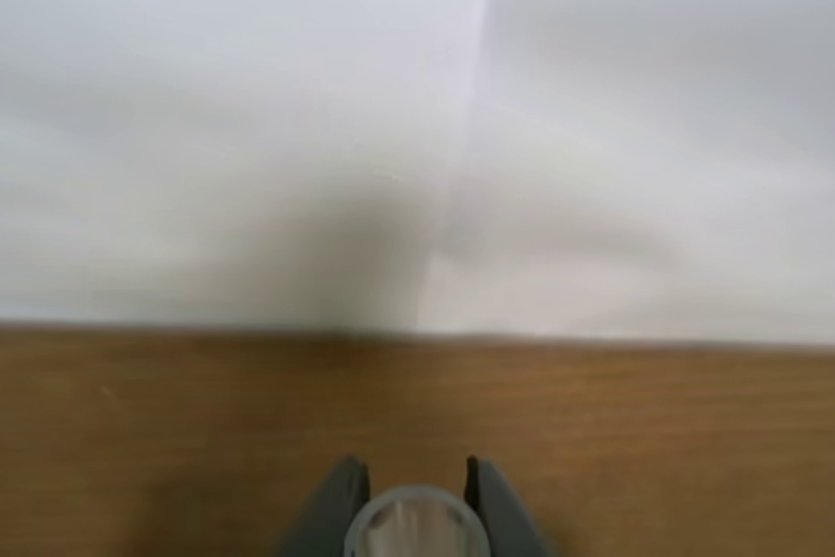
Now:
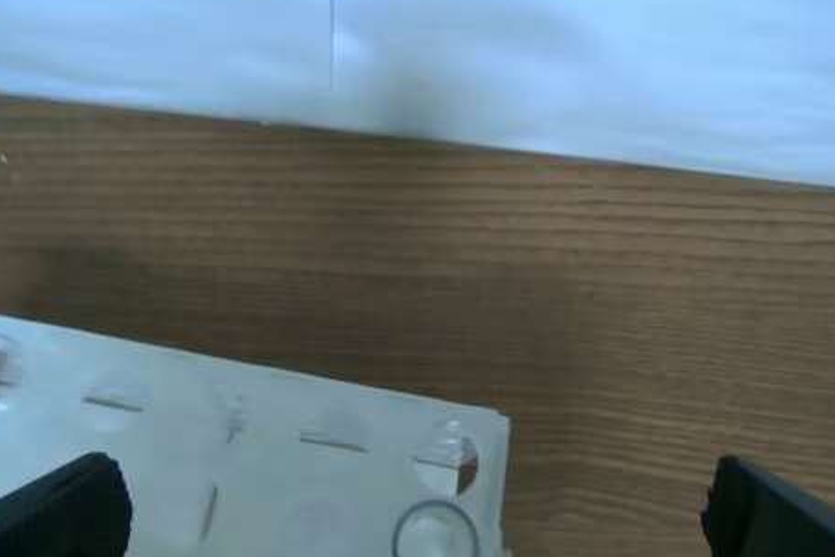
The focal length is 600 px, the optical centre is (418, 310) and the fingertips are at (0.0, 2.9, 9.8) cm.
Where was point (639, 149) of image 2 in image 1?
[712, 330]
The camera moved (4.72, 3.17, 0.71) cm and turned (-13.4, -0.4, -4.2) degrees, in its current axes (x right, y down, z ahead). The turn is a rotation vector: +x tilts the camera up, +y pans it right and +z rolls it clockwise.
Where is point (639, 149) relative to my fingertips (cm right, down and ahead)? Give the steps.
Match in image 1: (712, 330)
Lens distortion: small
Corrected for the turn = (712, 330) rotated by (13.4, 0.4, 4.2) degrees = (725, 210)
Shift in x = 725 − 639 = 86 px
Pixels from centre = 725 − 418 = 307 px
Depth = (focal length × move right − pixels from centre × move ahead) ÷ shift = (600 × 4.72 − 307 × 0.71) ÷ 86 = (2832 − 217.97) ÷ 86 = 2614.03 ÷ 86 = 30.4 cm
Right of the camera ≈ 11.3 cm
Down from the camera ≈ -8.2 cm
Offset = (right, down, depth) − fingertips = (11.3, -8.2, 30.4) − (0.0, 2.9, 9.8) = (11.3, -11.1, 20.6) cm
Would the fingertips close on that exact spot? no
